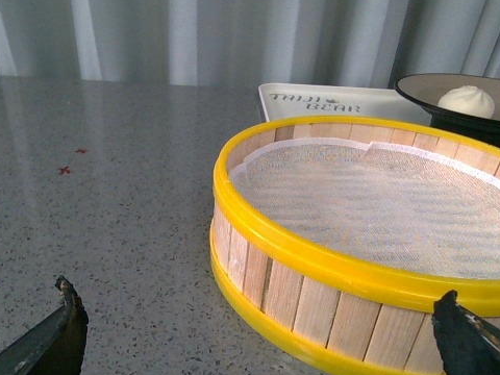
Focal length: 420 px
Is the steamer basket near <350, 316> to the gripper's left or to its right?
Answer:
right
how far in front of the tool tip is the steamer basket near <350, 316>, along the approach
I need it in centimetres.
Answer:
6.5 centimetres
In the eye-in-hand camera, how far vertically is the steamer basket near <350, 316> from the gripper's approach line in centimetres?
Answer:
6.0 centimetres down
